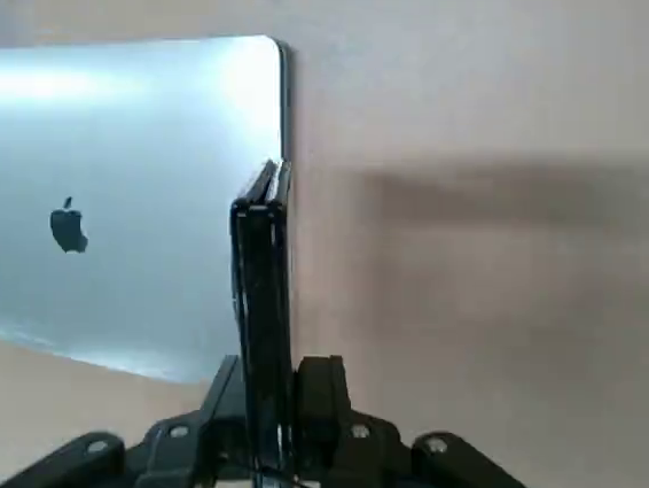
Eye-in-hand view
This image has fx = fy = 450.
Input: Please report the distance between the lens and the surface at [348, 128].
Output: 8.8 inches
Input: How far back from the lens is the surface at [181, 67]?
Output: 9.1 inches
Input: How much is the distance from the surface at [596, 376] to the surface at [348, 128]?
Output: 6.9 inches
